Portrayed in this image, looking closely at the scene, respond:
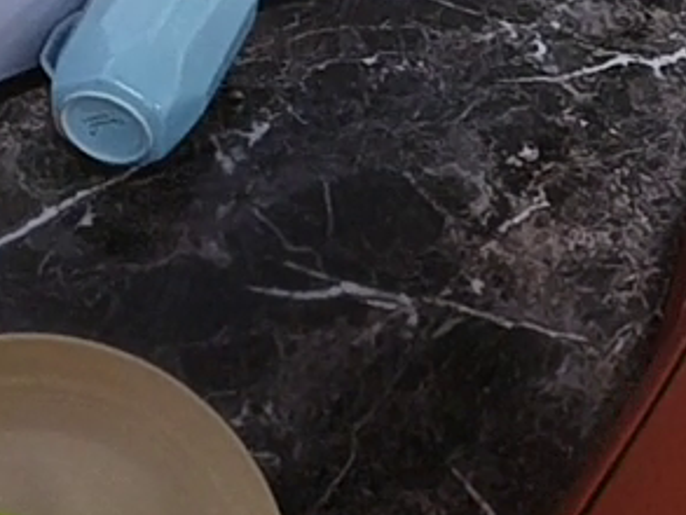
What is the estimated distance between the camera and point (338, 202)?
16.15 inches

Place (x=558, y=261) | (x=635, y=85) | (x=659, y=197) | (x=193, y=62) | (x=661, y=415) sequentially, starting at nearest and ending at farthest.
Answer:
(x=661, y=415) → (x=193, y=62) → (x=558, y=261) → (x=659, y=197) → (x=635, y=85)

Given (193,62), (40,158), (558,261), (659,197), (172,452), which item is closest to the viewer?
(172,452)

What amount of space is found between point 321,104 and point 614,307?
196 mm

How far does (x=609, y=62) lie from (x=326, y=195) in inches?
10.23

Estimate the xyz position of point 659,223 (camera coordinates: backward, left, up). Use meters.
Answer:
(-0.457, -0.188, 0.023)

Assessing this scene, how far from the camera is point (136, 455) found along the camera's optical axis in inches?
11.80

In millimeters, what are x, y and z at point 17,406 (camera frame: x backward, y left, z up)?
(-300, 131, -56)

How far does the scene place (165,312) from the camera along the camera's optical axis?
0.353 meters

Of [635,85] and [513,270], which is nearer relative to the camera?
[513,270]

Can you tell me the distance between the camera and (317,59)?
471 millimetres

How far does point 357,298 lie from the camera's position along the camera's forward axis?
1.244 feet

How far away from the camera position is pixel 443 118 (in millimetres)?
464

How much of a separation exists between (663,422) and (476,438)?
9.49 inches

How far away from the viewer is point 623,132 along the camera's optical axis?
498 millimetres

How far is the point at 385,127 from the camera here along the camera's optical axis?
449 mm

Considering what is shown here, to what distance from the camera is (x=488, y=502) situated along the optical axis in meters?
0.332

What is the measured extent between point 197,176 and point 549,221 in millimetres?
191

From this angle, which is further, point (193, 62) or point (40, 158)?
point (40, 158)

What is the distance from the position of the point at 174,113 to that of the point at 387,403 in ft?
0.532

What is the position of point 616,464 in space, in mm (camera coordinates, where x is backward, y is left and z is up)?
(-109, -40, -30)

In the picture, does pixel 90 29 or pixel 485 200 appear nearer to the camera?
pixel 90 29

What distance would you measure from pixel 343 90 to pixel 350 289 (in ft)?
0.452
